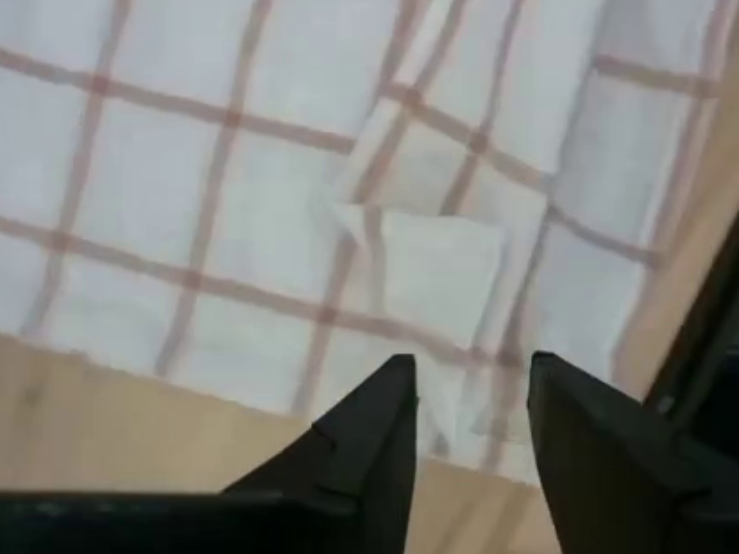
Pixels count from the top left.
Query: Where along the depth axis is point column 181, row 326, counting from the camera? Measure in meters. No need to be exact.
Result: 0.24 m.
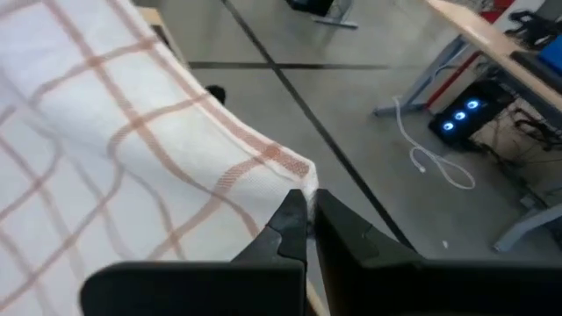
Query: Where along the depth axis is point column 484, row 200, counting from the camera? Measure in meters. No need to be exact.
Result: 2.15 m.
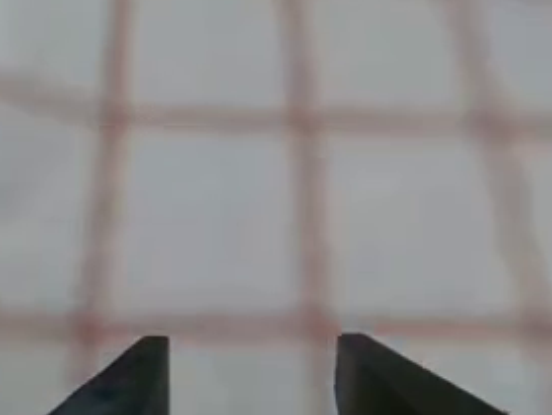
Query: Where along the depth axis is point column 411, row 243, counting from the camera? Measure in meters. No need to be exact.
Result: 0.18 m.
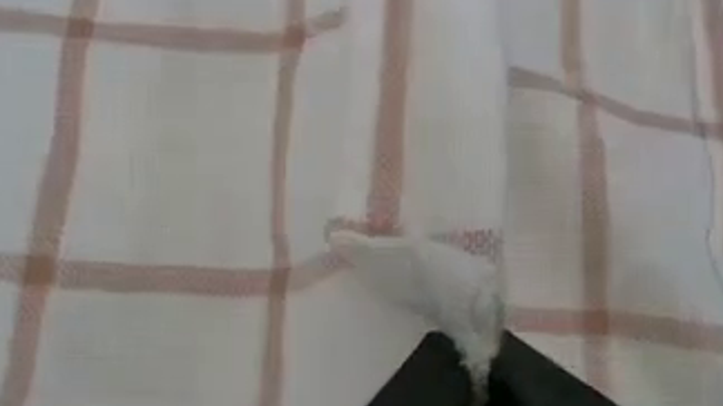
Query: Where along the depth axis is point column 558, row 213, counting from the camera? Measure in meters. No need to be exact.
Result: 0.19 m.
